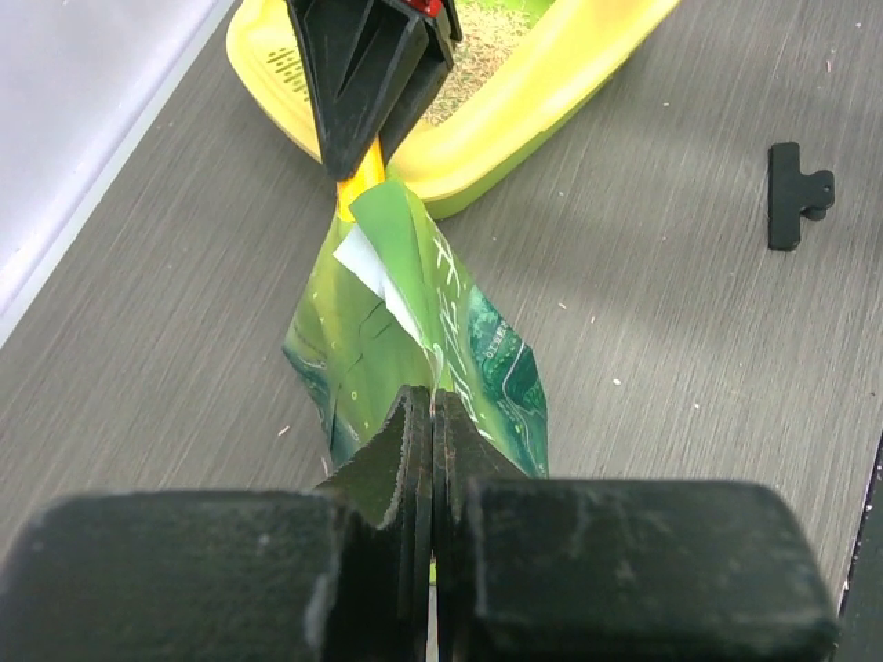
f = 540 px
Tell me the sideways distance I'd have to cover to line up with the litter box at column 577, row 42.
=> About 10.2 centimeters to the right, I think.
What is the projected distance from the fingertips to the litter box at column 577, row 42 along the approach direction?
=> Roughly 32.4 centimeters ahead of the tips.
